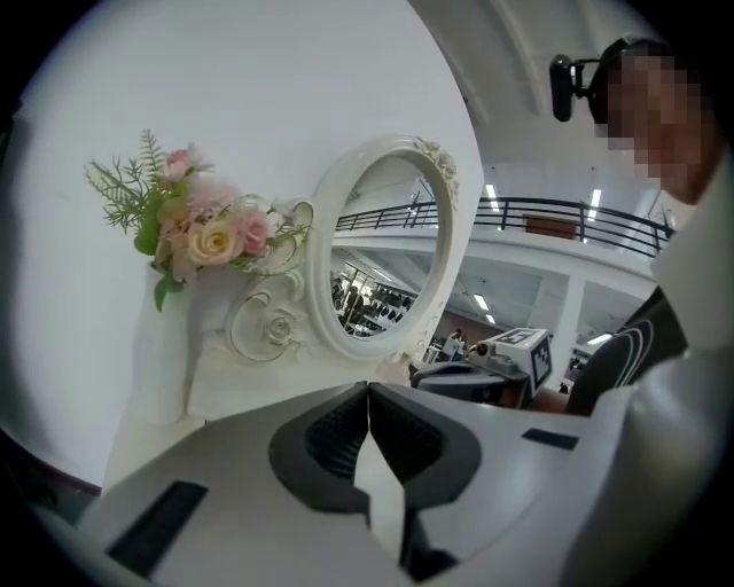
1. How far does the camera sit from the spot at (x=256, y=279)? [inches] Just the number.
10.6
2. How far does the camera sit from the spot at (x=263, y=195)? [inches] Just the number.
9.8
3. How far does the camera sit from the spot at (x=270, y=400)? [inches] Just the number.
9.2
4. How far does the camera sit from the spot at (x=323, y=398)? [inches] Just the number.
3.1
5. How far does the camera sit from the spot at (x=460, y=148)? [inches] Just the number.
21.6
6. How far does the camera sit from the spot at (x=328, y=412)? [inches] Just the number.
2.6
